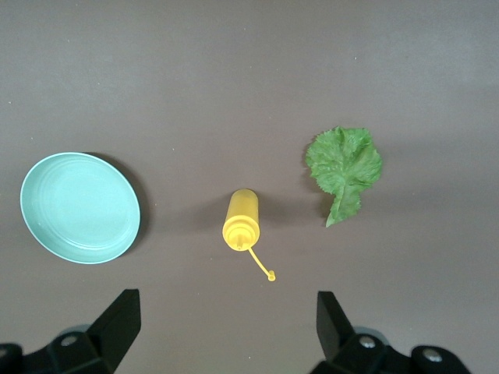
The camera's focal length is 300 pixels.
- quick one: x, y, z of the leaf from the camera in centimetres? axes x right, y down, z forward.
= (14.9, -4.5, 48.4)
